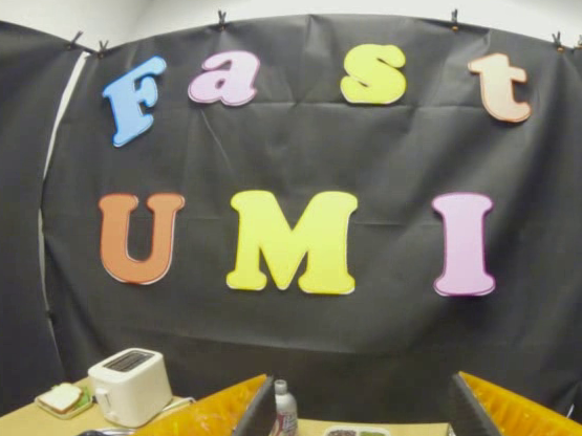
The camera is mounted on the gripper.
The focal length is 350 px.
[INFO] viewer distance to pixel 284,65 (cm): 101.9
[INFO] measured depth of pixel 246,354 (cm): 86.8
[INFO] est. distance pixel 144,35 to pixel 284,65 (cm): 82.8
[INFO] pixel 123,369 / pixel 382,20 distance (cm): 142.7
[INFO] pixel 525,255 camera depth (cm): 73.9
